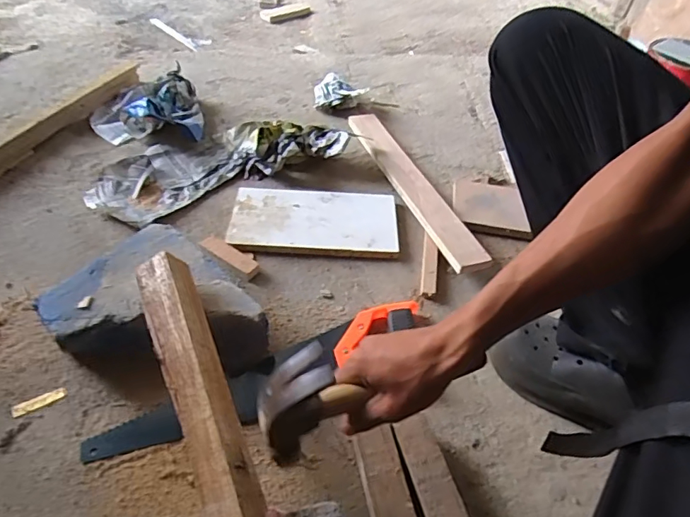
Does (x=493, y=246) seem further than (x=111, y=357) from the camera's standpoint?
Yes

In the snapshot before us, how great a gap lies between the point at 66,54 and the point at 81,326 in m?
0.871

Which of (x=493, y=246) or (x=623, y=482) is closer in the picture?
(x=623, y=482)

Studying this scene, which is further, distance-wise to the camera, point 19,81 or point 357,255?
point 19,81

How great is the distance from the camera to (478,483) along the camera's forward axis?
1.785 feet

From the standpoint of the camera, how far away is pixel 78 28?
1.299 m

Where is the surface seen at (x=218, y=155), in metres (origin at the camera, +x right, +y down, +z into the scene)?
(-0.237, -0.195, 0.911)

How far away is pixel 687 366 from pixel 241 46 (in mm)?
1259

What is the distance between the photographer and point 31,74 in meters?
1.064

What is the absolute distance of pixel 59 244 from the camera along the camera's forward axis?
749 millimetres

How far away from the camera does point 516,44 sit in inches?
19.60

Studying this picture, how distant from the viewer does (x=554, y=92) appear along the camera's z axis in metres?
0.482

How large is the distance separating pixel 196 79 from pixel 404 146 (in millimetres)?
492

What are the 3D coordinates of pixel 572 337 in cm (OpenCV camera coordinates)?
(26.9, 9.4, 57.3)

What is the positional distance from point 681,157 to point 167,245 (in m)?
0.576

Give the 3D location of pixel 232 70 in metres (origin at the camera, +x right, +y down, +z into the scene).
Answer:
(-0.265, -0.442, 1.137)

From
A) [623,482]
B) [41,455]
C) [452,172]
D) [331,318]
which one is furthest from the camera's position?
[452,172]

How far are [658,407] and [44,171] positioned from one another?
0.952 meters

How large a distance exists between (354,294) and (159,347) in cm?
29.9

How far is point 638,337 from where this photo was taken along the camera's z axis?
0.504 metres

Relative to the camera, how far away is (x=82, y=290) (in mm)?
601

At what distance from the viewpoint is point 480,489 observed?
1.772 feet

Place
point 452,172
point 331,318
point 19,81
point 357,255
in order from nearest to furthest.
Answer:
point 331,318, point 357,255, point 452,172, point 19,81
